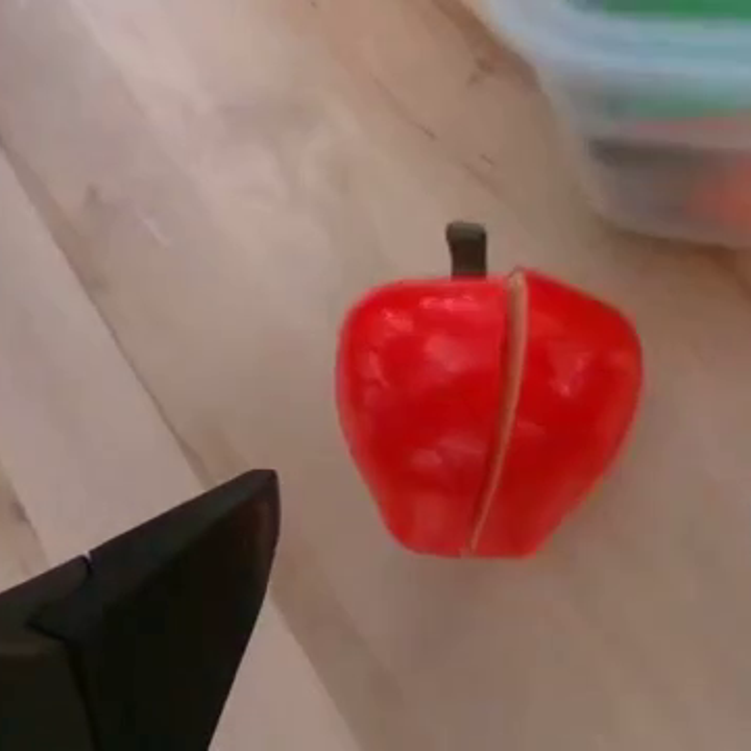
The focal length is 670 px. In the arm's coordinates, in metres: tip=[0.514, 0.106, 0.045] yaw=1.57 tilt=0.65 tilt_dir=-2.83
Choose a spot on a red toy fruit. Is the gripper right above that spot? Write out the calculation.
Red toy fruit: at (487, 409)
Going straight down, the gripper lands at: (531, 496)
Gap right in the picture ≈ -0.006 m
Gap up in the picture ≈ 0.014 m
Picture right, in the arm's axes = (cos(yaw), sin(yaw)) = (cos(1.57), sin(1.57)) = (0.001, 1.000)
Picture up, in the arm's axes = (-sin(yaw), cos(yaw)) = (-1.000, 0.001)
Move = gap right × picture right + gap up × picture up = -0.006 × (0.001, 1.000) + 0.014 × (-1.000, 0.001) = (-0.014, -0.006) m
Target = tip + move = (0.514, 0.106) + (-0.014, -0.006) = (0.500, 0.100) m
Distance to move = √((-0.014)² + (-0.006)²) = 0.015 m
Lined up (within 0.02 m)? 0.015 < 0.02, so yes
